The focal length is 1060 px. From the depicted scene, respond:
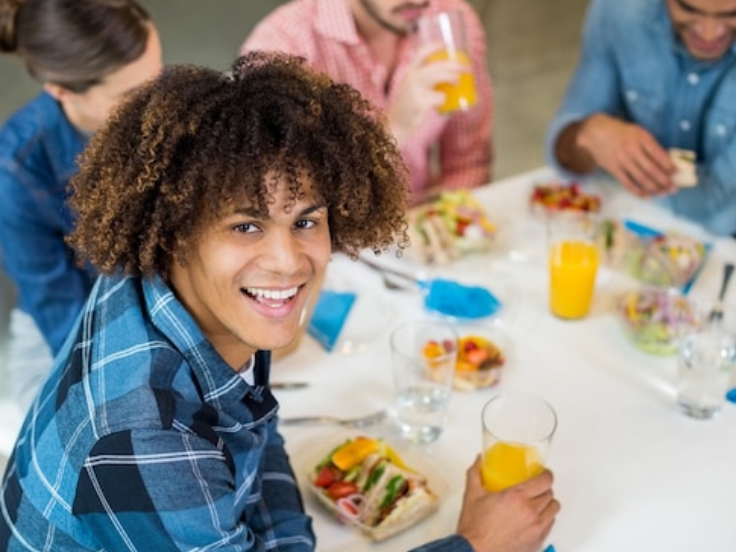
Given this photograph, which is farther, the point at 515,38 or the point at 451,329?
the point at 515,38

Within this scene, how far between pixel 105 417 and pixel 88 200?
267 millimetres

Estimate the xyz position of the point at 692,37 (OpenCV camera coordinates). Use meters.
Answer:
(0.66, -0.48, 2.15)

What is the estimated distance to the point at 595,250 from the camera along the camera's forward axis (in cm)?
184

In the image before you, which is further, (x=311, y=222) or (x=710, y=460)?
(x=710, y=460)

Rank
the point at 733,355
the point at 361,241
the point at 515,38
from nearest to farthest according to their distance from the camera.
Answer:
the point at 361,241 < the point at 733,355 < the point at 515,38

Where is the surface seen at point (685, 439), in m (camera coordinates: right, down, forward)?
(0.47, 0.24, 1.56)

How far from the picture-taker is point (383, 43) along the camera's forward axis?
2.40 meters

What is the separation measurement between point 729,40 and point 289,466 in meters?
1.30

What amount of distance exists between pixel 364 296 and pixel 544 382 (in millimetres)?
369

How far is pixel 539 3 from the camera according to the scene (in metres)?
4.83

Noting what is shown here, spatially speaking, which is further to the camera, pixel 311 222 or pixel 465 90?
pixel 465 90

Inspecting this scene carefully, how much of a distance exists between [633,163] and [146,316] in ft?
3.95

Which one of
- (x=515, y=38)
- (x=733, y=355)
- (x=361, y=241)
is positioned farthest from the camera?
(x=515, y=38)

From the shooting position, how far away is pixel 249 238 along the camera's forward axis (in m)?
1.22

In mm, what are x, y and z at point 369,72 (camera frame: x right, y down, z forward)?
(3, -459, 2372)

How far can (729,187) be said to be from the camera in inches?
82.5

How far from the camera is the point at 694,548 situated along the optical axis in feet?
4.52

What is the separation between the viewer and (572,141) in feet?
7.25

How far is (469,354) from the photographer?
1.68 meters

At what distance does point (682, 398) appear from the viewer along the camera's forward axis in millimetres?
1624

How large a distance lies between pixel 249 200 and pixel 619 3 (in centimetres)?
143

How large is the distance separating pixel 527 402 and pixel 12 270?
95 centimetres
